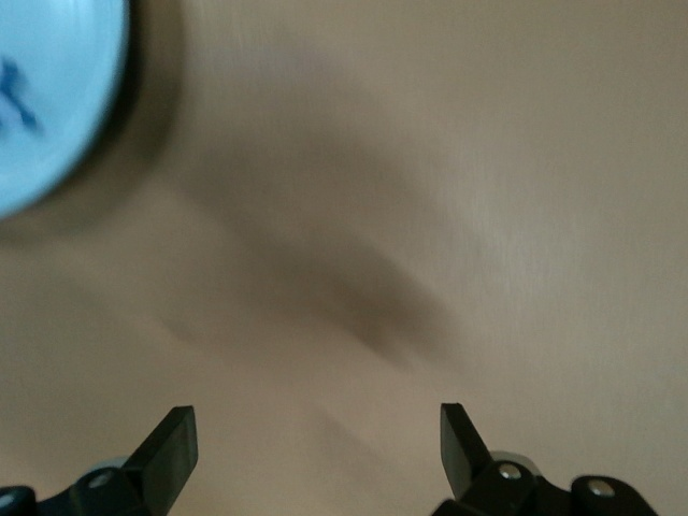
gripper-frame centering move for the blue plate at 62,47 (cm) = left 12.3, up 15.5
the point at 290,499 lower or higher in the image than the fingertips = lower
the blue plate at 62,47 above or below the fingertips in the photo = above
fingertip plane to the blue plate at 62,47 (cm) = 5.1
